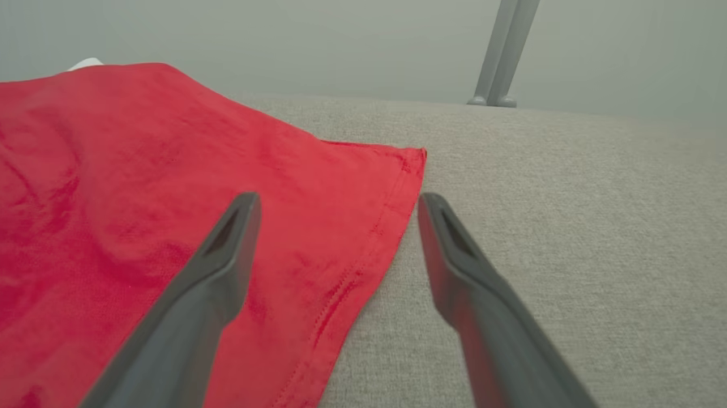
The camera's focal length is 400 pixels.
Operator: What distance separates the spot at pixel (x=614, y=52) from the camera (inches)?
Robot: 30.0
Operator: Depth-wise, how much farther is the spot at pixel (x=266, y=348) than the spot at pixel (x=489, y=353) (inches)?
Robot: 3.8
Operator: In this picture, how far from the camera is the spot at pixel (x=704, y=295) (inches)?
Robot: 9.6
Operator: distance from camera to the spot at pixel (x=292, y=231) (inches)?
Robot: 8.7
Operator: Which is more close to camera, the spot at pixel (x=481, y=147) or the spot at pixel (x=375, y=2)?
Robot: spot at pixel (x=481, y=147)
Operator: I want to know how far the spot at pixel (x=704, y=295) is from the spot at pixel (x=481, y=147). Give it in inches.
Robot: 7.0
Operator: Between the spot at pixel (x=266, y=348) and the spot at pixel (x=614, y=52), how far is it (inches)?
Robot: 33.7
